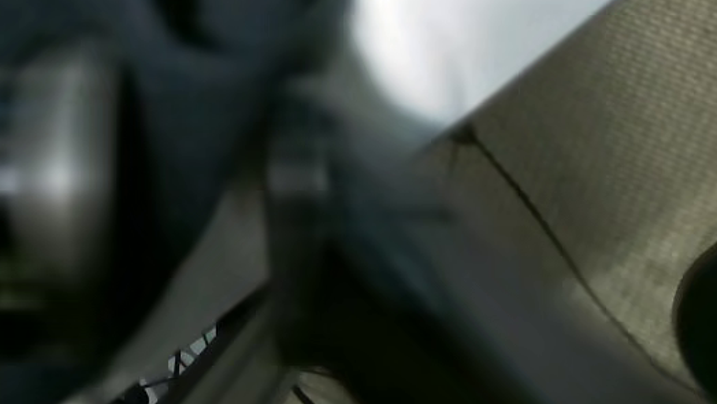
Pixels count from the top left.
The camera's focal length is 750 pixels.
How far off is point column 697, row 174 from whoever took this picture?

83.5cm or so.

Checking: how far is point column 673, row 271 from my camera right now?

Close to 86.0cm.

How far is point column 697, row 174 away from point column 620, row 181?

About 6.6cm, straight-line.

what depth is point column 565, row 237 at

Close to 86.8cm.

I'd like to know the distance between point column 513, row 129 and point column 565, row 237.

Looks like 12.6cm.

